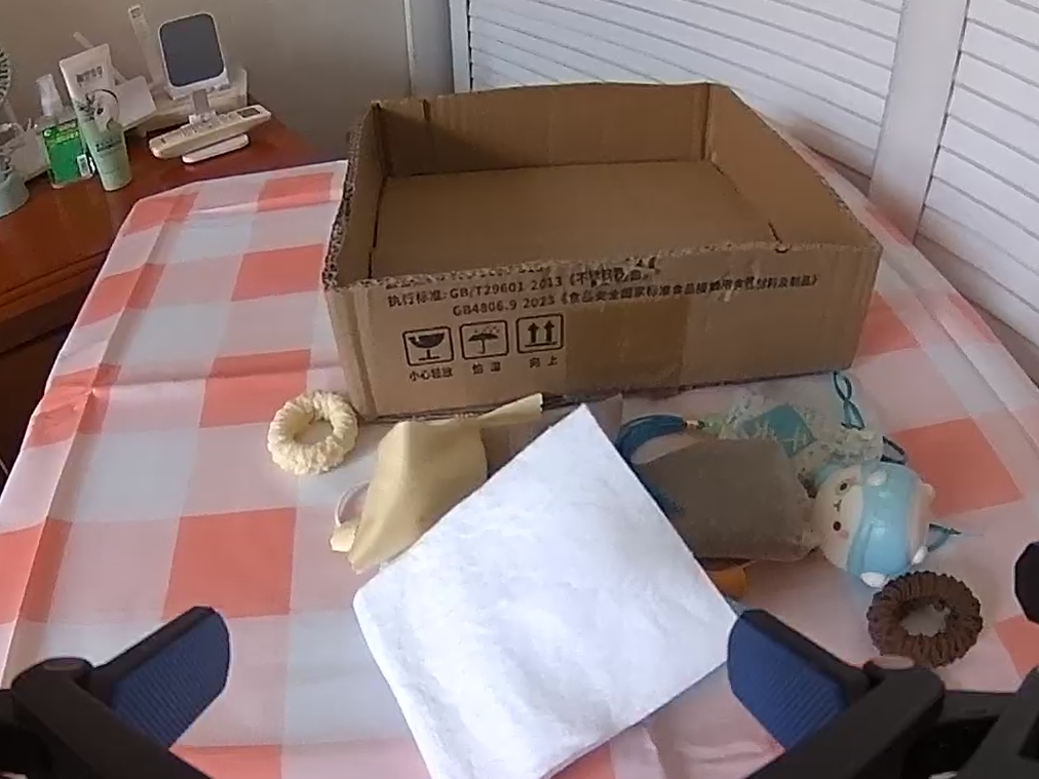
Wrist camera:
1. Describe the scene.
An open cardboard box sits on a red-and-white checked cloth, with a white cloth, a beige cloth, two ring-shaped hair ties and a small blue-and-white animal figure in front of it. A brown wooden surface on the left holds bottles, a tube and a remote control. White louvered panels are on the right.
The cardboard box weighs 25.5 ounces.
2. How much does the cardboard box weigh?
25.5 ounces
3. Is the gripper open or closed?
It is open.
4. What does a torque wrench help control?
How tightly a bolt is turned
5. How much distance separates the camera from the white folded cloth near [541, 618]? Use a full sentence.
Seen from the camera, the white folded cloth near [541, 618] lies at a depth of 8.9 in.
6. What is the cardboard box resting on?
Tablecloth
